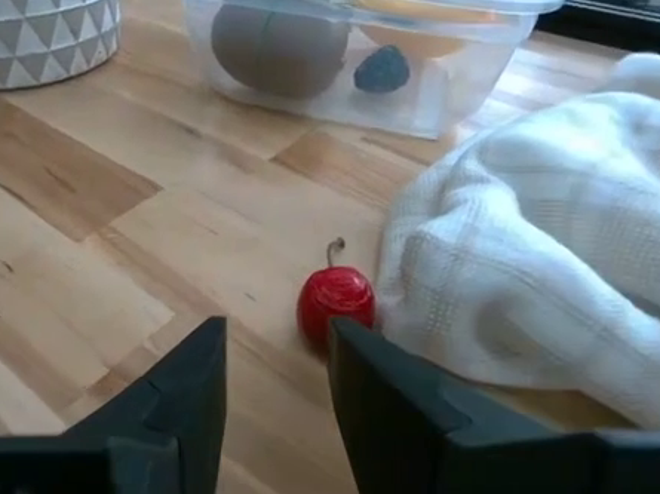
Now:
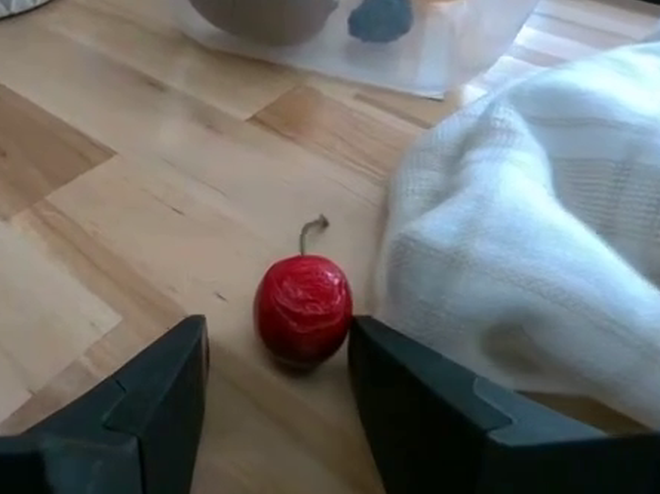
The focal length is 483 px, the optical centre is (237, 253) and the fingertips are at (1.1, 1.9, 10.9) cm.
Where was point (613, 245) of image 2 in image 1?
[575, 253]
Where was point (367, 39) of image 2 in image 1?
[370, 90]
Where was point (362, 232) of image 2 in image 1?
[367, 250]
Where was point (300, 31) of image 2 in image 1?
[313, 86]
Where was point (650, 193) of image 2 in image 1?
[593, 224]
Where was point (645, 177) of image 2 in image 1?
[588, 211]
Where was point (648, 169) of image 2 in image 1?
[590, 206]
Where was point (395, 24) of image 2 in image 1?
[393, 78]
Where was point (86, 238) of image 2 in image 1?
[143, 254]
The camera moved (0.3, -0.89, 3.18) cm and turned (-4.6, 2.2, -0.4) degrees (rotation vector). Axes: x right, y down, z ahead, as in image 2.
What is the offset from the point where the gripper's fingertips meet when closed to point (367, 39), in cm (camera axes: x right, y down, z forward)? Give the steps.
In image 1: (370, 90)
Lens distortion: small
With the camera's turn undone = (370, 90) rotated by (4.6, -2.2, 0.4) degrees = (355, 48)
Parallax in x = 355 - 367 = -12 px
Pixels from centre = 355 - 237 = 118 px
Depth = (focal length × move right - pixels from centre × move ahead) / parallax = (483 × 0.3 - 118 × 3.18) / (-12) = (144.9 - 375.24) / (-12) = -230.34 / (-12) = 19.2 cm
Right of the camera = (x - centre x) × depth / focal length = (367 - 237) × 19.2 / 483 = 5.2 cm
Down from the camera = (y - centre y) × depth / focal length = (39 - 253) × 19.2 / 483 = -8.5 cm
Offset = (right, down, depth) - fingertips = (5.2, -8.5, 19.2) - (1.1, 1.9, 10.9) = (4.1, -10.4, 8.3) cm
Between the fingers? no
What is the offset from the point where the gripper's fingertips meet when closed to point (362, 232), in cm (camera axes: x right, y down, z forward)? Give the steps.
In image 1: (367, 250)
Lens distortion: small
With the camera's turn undone = (367, 250) rotated by (4.6, -2.2, 0.4) degrees = (348, 212)
Parallax in y = 212 - 232 = -20 px
Pixels from centre = 212 - 253 = -41 px
Depth = (focal length × move down - pixels from centre × move ahead) / parallax = (483 × (-0.89) - (-41) × 3.18) / (-20) = (-429.87 - (-130.38)) / (-20) = -299.49 / (-20) = 15.0 cm
Right of the camera = (x - centre x) × depth / focal length = (362 - 237) × 15.0 / 483 = 3.9 cm
Down from the camera = (y - centre y) × depth / focal length = (232 - 253) × 15.0 / 483 = -0.7 cm
Offset = (right, down, depth) - fingertips = (3.9, -0.7, 15.0) - (1.1, 1.9, 10.9) = (2.8, -2.6, 4.1) cm
Between the fingers? no
